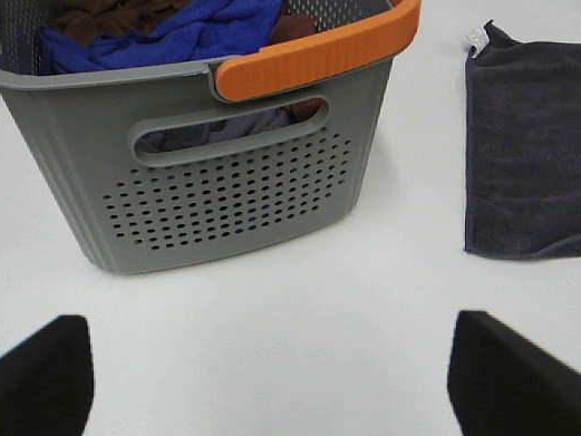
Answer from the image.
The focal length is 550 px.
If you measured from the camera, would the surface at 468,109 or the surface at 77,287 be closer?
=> the surface at 77,287
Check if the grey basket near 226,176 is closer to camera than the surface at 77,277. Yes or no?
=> yes
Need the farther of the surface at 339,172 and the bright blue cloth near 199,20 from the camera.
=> the bright blue cloth near 199,20
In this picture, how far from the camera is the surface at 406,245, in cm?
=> about 44.8 cm
